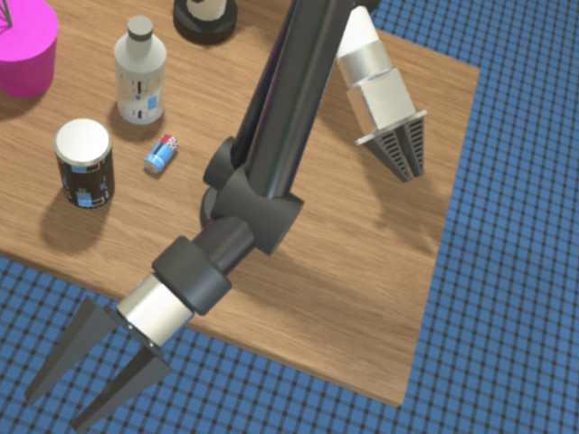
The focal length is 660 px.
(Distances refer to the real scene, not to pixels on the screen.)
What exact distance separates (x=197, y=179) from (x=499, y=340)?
1.227m

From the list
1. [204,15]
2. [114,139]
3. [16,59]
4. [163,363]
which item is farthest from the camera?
[204,15]

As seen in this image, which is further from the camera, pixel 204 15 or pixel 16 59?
pixel 204 15

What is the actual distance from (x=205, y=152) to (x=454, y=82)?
1.414 feet

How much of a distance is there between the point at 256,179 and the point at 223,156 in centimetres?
14.3

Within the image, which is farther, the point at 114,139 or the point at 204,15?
the point at 204,15

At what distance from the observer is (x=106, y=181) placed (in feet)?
2.679

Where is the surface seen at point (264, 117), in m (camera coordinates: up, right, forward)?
(0.094, -0.024, 0.624)

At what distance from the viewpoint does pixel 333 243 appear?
2.988 feet

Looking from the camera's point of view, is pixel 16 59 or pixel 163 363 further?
pixel 16 59

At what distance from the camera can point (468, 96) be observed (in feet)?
3.523

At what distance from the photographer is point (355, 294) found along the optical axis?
0.884 metres

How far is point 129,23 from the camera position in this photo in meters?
0.797

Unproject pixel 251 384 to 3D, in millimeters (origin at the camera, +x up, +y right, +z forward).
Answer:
(-419, -96, 1650)

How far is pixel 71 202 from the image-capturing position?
0.852 m

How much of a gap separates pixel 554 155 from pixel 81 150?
1782 millimetres

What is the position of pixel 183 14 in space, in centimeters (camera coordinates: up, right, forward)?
(30.3, -15.9, 98.8)

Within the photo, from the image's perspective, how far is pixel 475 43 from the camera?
91.02 inches

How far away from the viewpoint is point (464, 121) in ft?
3.443

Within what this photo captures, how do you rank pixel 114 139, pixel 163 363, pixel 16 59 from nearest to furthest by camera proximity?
pixel 163 363
pixel 16 59
pixel 114 139

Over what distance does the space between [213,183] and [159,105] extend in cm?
20.4

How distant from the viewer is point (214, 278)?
2.022ft

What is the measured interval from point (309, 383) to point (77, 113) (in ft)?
3.319
